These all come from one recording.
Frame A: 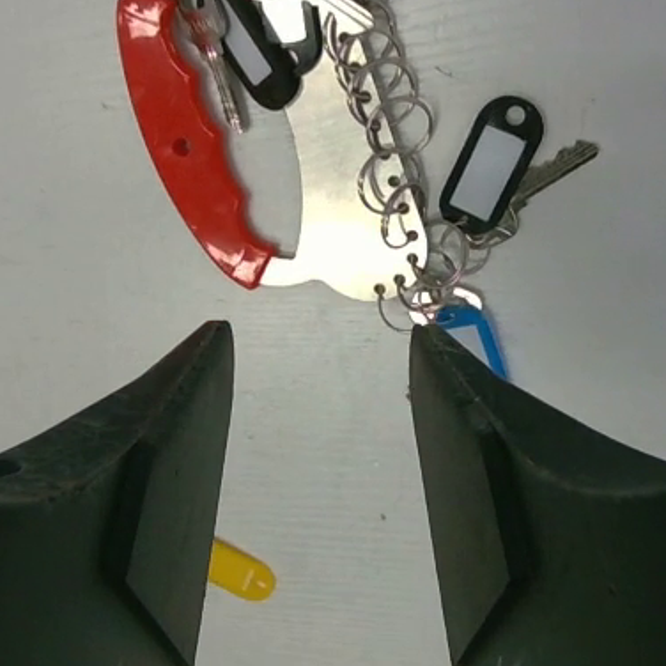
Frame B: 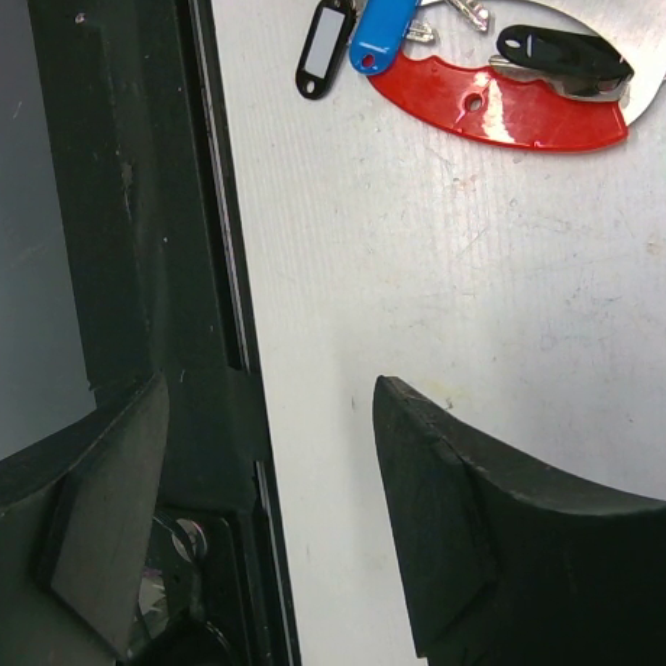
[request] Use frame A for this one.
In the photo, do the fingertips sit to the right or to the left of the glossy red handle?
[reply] right
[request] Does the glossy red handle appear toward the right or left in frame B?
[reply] right
